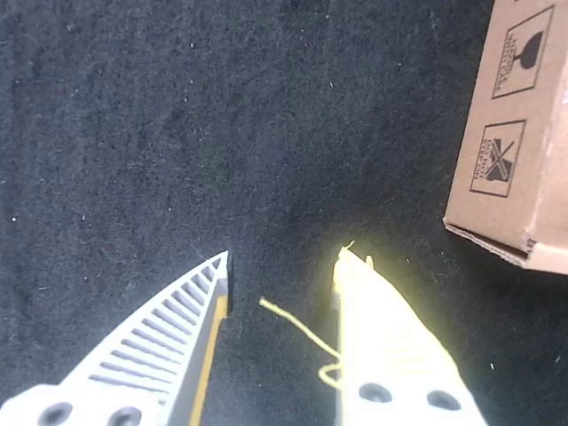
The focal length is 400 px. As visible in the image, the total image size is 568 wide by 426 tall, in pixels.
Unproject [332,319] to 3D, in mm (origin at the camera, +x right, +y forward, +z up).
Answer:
(23, 160, -44)

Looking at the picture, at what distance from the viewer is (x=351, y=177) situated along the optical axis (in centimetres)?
15.3

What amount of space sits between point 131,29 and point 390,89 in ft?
0.316

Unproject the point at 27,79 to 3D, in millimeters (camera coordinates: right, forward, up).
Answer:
(-90, 148, 47)

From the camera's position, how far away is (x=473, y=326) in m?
0.161

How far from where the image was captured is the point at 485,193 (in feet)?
0.425

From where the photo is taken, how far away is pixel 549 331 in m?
0.162

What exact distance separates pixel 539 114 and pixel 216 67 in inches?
4.08

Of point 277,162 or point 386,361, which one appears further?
point 277,162

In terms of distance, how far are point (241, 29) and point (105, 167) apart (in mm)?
72

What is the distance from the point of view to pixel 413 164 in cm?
15.3

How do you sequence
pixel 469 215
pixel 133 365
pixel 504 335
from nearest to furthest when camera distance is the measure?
pixel 133 365 → pixel 469 215 → pixel 504 335

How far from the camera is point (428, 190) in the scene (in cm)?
15.4

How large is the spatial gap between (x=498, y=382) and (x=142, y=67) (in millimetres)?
185

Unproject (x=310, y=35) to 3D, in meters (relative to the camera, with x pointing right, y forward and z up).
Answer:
(0.013, 0.147, 0.062)

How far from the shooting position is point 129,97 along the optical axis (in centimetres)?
14.9

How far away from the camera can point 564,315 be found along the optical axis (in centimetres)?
16.1

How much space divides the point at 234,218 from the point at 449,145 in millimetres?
85

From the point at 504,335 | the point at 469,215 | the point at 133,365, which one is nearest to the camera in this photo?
the point at 133,365

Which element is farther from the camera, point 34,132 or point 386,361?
point 34,132

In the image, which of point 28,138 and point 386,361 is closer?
point 386,361

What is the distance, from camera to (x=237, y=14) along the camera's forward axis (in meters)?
0.146

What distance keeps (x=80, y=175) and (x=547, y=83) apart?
15.4 centimetres
